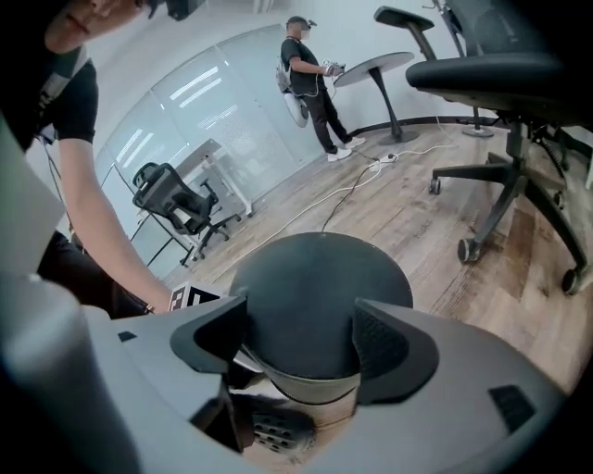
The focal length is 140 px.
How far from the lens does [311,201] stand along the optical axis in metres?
0.964

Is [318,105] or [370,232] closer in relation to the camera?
[370,232]

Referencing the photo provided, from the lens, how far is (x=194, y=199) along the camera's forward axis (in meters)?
1.086

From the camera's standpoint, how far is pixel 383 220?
51.8 cm

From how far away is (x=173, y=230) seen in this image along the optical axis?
142.3 centimetres

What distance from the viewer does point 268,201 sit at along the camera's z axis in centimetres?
150.7

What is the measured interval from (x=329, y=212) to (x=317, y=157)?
61.67 inches

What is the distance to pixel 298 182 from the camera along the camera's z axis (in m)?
1.450

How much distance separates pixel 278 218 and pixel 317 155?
4.746ft

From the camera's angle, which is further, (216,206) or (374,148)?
(216,206)

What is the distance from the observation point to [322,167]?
1.458 m

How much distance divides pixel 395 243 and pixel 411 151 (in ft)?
2.927

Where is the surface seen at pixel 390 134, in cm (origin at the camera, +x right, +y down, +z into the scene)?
(106.2, -113.5, 124.6)

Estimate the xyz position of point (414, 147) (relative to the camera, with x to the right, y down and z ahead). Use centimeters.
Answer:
(89.6, -66.0, 79.5)

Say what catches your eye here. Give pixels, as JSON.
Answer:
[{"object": "wheeled office chair", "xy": [500, 78]}]

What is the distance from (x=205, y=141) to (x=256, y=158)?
2.646 ft

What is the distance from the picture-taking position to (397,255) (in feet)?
1.269

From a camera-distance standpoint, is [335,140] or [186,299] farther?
[335,140]
